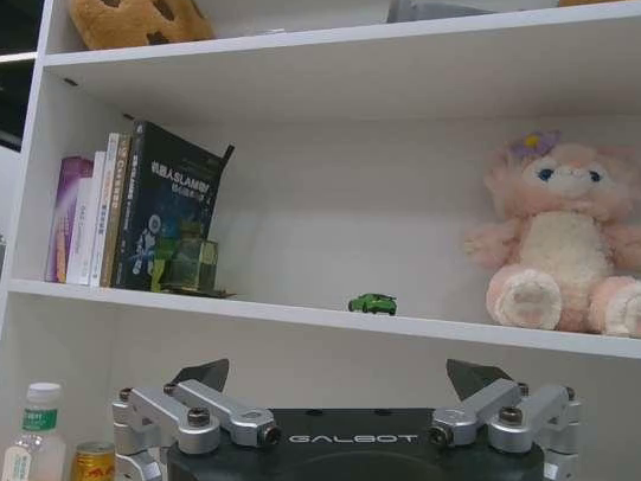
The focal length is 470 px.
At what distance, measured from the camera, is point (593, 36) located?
1.707 feet

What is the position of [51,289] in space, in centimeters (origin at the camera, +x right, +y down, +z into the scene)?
(-38.0, 7.0, 64.8)

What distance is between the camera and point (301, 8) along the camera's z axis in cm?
88.1

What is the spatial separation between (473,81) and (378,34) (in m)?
0.160

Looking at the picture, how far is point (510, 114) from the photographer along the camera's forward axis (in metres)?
0.727

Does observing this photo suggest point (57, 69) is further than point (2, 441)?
Yes

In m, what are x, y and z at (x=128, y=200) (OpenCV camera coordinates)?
(-0.288, -0.059, 0.695)

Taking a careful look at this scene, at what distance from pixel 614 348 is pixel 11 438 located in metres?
0.807

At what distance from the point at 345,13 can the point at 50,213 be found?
611 millimetres

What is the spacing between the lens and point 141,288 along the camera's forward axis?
711 millimetres

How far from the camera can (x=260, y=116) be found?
82.9 cm

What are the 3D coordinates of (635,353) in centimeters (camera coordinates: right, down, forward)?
(29.8, 10.7, 43.8)

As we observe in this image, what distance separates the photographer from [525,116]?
0.731 m

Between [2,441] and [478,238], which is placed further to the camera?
[2,441]

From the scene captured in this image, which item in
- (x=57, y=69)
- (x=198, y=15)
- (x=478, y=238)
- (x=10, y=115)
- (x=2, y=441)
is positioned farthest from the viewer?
(x=10, y=115)

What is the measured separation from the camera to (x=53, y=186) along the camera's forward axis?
74.3 centimetres

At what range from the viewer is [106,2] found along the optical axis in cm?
72.3

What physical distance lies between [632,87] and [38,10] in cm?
494.5

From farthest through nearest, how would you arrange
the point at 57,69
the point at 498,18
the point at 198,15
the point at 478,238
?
the point at 198,15 > the point at 57,69 > the point at 478,238 > the point at 498,18

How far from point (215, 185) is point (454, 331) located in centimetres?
51.0

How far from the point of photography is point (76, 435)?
79.9 cm

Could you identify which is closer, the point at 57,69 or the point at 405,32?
the point at 405,32

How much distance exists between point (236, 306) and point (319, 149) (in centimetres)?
36.9
